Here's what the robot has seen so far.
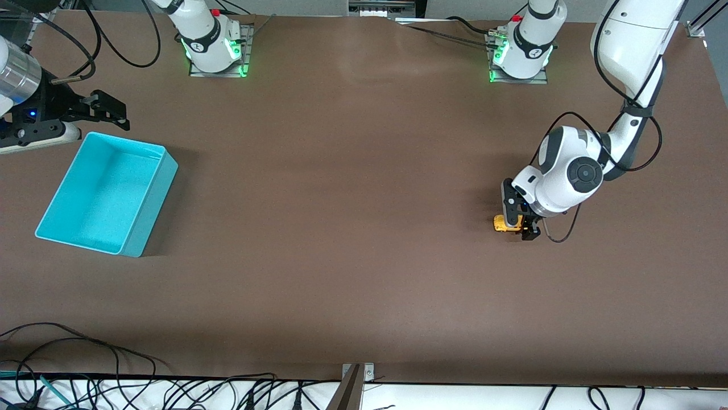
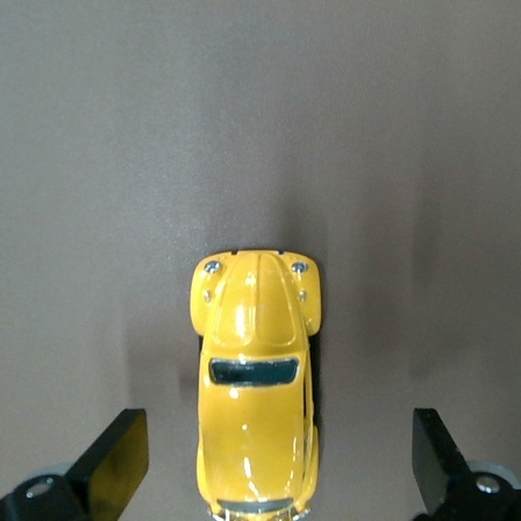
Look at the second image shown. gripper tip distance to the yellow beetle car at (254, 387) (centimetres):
2
